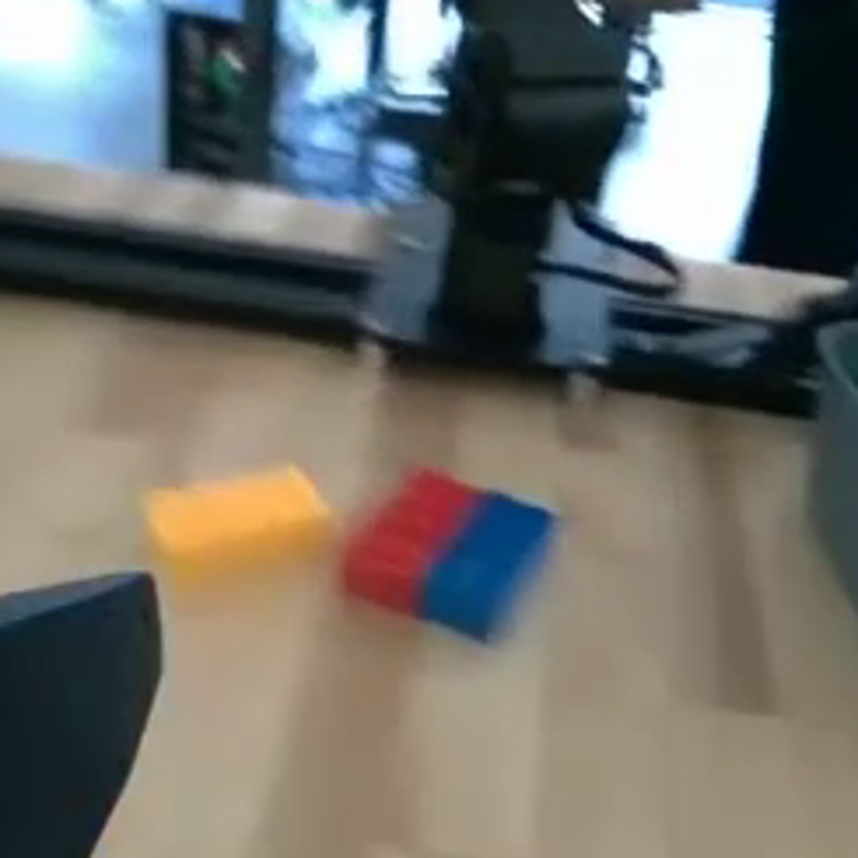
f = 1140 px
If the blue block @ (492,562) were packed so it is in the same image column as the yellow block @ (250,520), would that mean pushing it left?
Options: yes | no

yes

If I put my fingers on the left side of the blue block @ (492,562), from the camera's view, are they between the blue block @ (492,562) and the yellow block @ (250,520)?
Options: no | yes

yes

